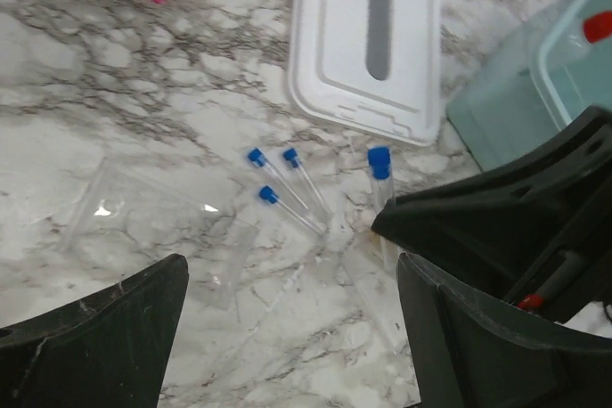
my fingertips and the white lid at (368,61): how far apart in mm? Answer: 358
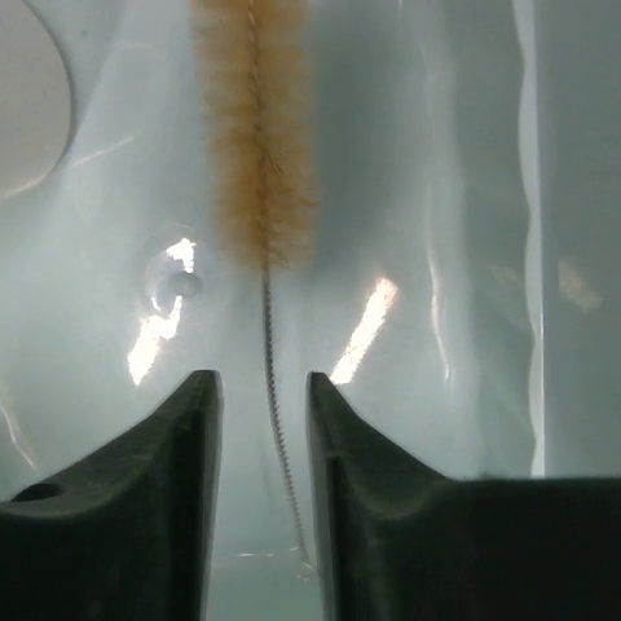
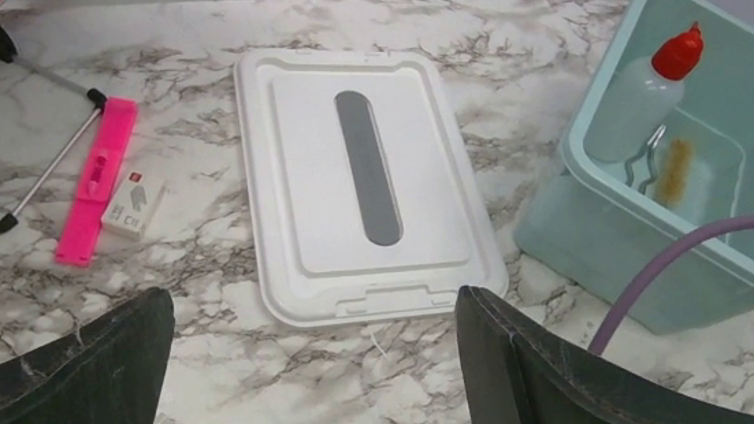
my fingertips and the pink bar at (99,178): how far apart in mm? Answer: 386
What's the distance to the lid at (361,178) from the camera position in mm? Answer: 531
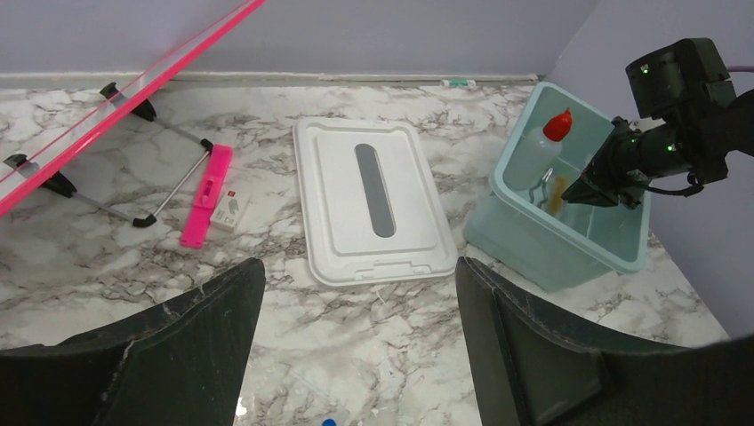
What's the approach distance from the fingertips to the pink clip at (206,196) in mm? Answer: 260
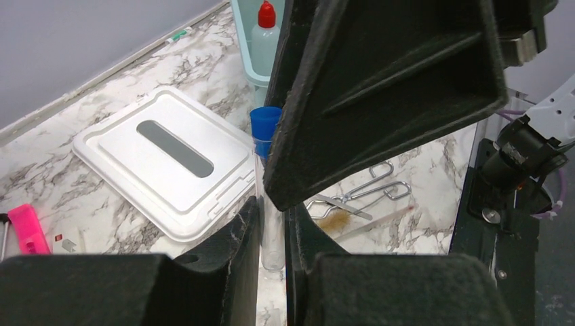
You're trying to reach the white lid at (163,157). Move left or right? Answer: left
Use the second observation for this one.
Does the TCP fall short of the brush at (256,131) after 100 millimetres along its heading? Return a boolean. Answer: false
